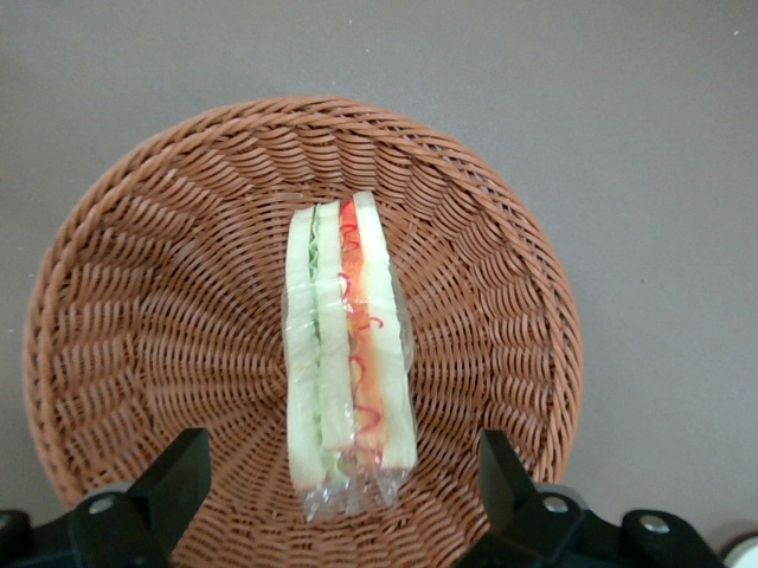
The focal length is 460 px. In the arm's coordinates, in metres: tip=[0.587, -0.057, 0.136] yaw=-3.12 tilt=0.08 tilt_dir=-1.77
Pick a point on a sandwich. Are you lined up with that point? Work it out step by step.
Sandwich: at (346, 355)
Going straight down, the gripper lands at: (349, 430)
Error right in the image ~ -0.001 m
Error up in the image ~ 0.024 m
Image right, in the arm's axes = (cos(yaw), sin(yaw)) = (cos(-3.12), sin(-3.12)) = (-1.000, -0.022)
Image up, in the arm's axes = (-sin(yaw), cos(yaw)) = (0.022, -1.000)
Move = error right * image right + error up * image up = -0.001 * (-1.000, -0.022) + 0.024 * (0.022, -1.000) = (0.002, -0.024) m
Target = tip + move = (0.587, -0.057) + (0.002, -0.024) = (0.589, -0.081) m
Distance to move = sqrt(0.002**2 + (-0.024)**2) = 0.024 m
Lined up (within 0.02 m)? 0.024 >= 0.02, so no
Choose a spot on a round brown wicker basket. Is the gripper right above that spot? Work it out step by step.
Round brown wicker basket: at (155, 296)
Going straight down, the gripper lands at: (349, 430)
Error right in the image ~ -0.121 m
Error up in the image ~ 0.040 m
Image right, in the arm's axes = (cos(yaw), sin(yaw)) = (cos(-3.12), sin(-3.12)) = (-1.000, -0.022)
Image up, in the arm's axes = (-sin(yaw), cos(yaw)) = (0.022, -1.000)
Move = error right * image right + error up * image up = -0.121 * (-1.000, -0.022) + 0.040 * (0.022, -1.000) = (0.122, -0.037) m
Target = tip + move = (0.587, -0.057) + (0.122, -0.037) = (0.709, -0.094) m
Distance to move = sqrt(0.122**2 + (-0.037)**2) = 0.127 m
Lined up (within 0.02 m)? 0.127 >= 0.02, so no
